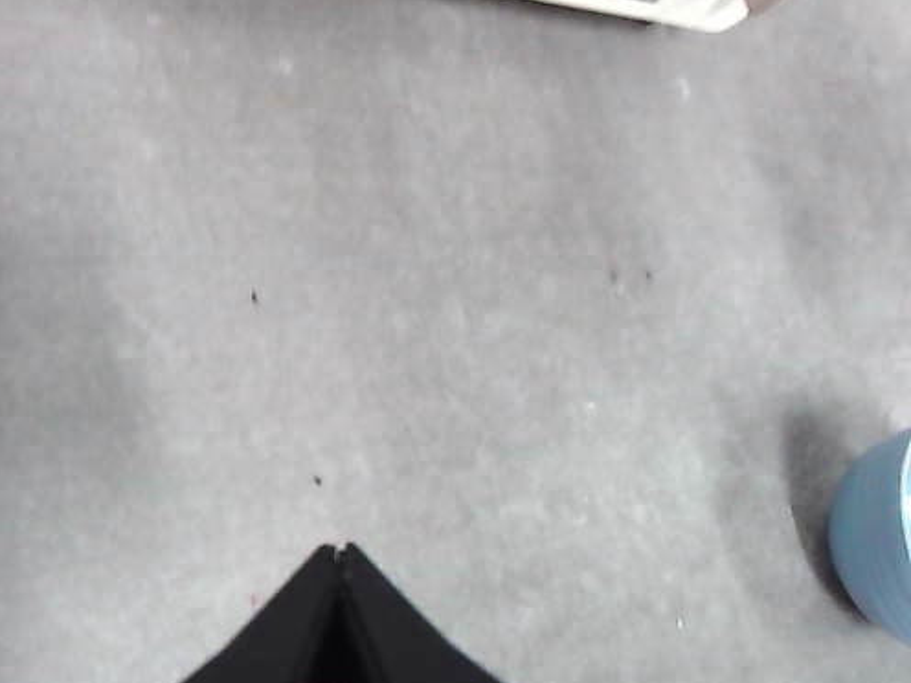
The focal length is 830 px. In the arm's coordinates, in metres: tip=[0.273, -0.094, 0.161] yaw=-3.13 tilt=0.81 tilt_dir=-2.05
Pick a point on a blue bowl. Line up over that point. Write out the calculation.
Blue bowl: pixel (871, 502)
Where the gripper would land: (125, 634)
Error right in the picture ≈ 0.335 m
Error up in the picture ≈ 0.065 m
Picture right, in the arm's axes = (cos(yaw), sin(yaw)) = (cos(-3.13), sin(-3.13)) = (-1.000, -0.012)
Picture up, in the arm's axes = (-sin(yaw), cos(yaw)) = (0.012, -1.000)
Move = error right × picture right + error up × picture up = 0.335 × (-1.000, -0.012) + 0.065 × (0.012, -1.000) = (-0.334, -0.069) m
Goal = tip + move = (0.273, -0.094) + (-0.334, -0.069) = (-0.061, -0.163) m
Length of the move = √((-0.334)² + (-0.069)²) = 0.341 m
Lined up to begin with (within 0.02 m)? 0.341 ≥ 0.02, so no
